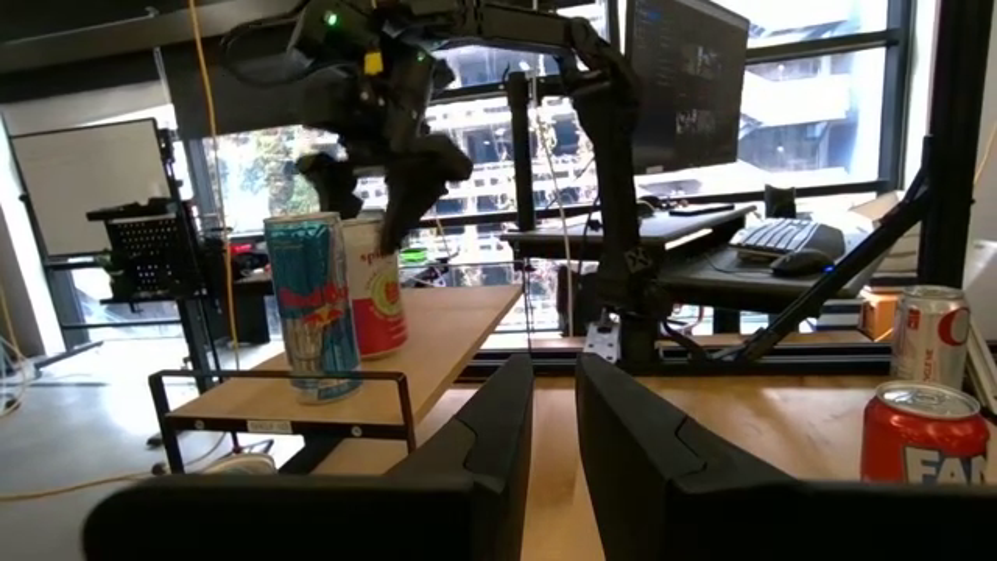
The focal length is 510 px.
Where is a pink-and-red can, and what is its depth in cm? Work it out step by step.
Position in the image: (379, 289)
Endpoints: (365, 216), (383, 354)
Span in the image = sqrt((383 - 365)^2 + (354 - 216)^2) = 139 px
Physical span ≈ 12.0 cm
Distance = focal length * physical span / span in the image = 510 * 12.0 / 139 = 44.0 cm
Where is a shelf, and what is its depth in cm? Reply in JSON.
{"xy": [460, 318], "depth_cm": 55.9}
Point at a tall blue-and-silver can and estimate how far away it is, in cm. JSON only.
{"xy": [317, 304], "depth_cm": 35.2}
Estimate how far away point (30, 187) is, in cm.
332.1
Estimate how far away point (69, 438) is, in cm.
262.4
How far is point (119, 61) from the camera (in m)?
3.375
